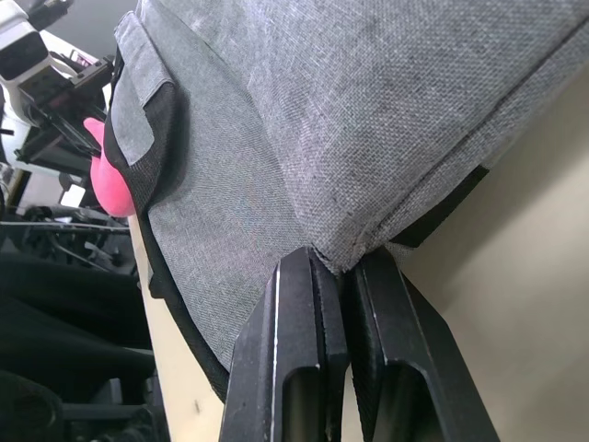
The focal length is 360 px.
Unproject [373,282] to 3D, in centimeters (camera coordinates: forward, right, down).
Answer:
(6.9, 1.5, 1.2)

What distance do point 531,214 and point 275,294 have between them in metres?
0.072

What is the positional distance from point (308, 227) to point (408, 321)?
0.092 feet

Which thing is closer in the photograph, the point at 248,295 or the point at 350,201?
the point at 350,201

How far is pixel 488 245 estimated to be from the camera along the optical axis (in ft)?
0.325

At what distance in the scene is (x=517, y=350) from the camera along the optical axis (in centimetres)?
8.9

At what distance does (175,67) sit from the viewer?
0.591 feet

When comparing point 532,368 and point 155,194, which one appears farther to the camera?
point 155,194

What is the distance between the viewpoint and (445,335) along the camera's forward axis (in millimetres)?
63

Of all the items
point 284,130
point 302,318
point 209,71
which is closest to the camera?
point 302,318

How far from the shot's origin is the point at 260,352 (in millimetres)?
61

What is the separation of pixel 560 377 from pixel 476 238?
3.8 centimetres

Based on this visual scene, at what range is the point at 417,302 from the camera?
0.220 ft

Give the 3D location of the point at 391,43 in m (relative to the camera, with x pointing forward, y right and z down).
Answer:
(0.069, 0.019, -0.033)

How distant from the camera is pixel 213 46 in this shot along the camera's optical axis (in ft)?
0.517

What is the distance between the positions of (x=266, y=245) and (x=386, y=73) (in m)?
0.059

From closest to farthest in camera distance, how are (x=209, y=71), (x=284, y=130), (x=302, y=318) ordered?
(x=302, y=318), (x=284, y=130), (x=209, y=71)

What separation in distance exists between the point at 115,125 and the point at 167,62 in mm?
56

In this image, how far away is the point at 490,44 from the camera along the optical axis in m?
0.061

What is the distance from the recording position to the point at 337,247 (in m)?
0.074

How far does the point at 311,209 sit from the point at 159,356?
0.660 feet

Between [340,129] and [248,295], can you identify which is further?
[248,295]

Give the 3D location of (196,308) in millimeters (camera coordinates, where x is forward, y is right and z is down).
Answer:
(122, -33, 30)
